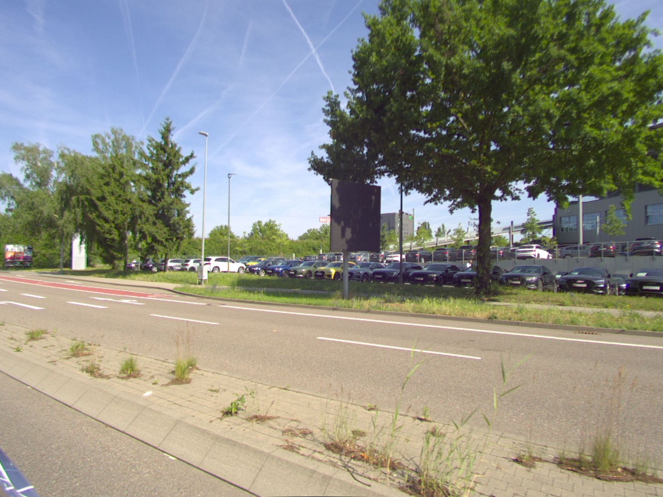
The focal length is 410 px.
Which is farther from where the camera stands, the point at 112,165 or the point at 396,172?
the point at 112,165

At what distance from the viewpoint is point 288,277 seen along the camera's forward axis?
28.3m

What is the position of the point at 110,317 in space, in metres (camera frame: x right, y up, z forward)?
(-5.97, -1.81, 10.99)

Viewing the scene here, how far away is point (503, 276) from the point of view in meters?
20.9

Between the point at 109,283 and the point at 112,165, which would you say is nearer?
the point at 109,283

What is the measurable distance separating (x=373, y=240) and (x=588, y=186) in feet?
33.3

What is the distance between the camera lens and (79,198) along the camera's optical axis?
4167 centimetres

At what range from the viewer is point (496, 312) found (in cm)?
1252

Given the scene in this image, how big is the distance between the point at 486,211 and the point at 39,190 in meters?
63.5

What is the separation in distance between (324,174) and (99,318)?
1002 cm

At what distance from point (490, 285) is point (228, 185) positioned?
23.5 metres

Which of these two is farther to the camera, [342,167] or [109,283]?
[109,283]

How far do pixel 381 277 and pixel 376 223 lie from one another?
8887 millimetres

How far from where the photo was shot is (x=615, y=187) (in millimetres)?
18352

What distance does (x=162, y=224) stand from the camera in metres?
34.6

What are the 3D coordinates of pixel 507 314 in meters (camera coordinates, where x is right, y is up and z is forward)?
(5.14, -1.89, 12.22)

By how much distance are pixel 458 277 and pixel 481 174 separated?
6709mm

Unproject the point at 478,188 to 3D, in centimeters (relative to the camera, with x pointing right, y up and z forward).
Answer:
(623, 246, 1770)

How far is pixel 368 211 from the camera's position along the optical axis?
16793 millimetres

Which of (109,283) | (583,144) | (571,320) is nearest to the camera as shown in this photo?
(571,320)

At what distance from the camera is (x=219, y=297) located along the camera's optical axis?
18561 mm

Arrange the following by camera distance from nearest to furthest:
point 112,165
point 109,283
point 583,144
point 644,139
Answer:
point 644,139
point 583,144
point 109,283
point 112,165

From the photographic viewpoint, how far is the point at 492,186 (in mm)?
18418
